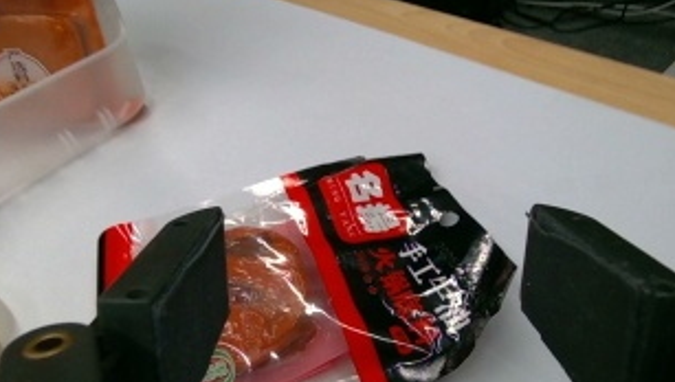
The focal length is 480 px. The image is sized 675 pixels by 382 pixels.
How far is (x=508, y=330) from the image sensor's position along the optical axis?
17.3 centimetres

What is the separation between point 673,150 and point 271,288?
0.648ft

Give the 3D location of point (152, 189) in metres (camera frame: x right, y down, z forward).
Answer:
(-0.098, 0.000, 0.254)

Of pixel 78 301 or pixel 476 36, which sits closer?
pixel 78 301

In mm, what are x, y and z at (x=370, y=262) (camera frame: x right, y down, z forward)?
(13, 28, 185)

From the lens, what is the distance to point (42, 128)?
0.839 feet

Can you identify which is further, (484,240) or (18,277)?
(18,277)

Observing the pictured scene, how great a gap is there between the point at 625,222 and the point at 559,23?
162.5 cm

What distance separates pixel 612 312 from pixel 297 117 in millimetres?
228

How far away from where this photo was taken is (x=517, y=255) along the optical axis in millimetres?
195

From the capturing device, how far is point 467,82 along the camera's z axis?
28.4 cm

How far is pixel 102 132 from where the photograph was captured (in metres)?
0.29

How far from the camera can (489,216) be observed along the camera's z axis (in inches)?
8.33

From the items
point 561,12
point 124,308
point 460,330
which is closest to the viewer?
point 124,308

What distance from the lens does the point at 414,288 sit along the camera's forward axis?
0.17 metres

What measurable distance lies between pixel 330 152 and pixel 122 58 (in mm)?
133

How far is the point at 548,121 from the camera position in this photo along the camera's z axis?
251 millimetres

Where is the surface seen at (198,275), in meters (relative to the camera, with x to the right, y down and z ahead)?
(-0.023, 0.014, 0.080)

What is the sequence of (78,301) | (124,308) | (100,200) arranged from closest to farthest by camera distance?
(124,308), (78,301), (100,200)

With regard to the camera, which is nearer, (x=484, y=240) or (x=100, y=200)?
(x=484, y=240)

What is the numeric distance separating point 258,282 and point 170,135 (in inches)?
5.88

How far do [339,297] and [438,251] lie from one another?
4.3 cm

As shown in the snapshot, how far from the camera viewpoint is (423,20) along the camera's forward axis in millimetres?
377
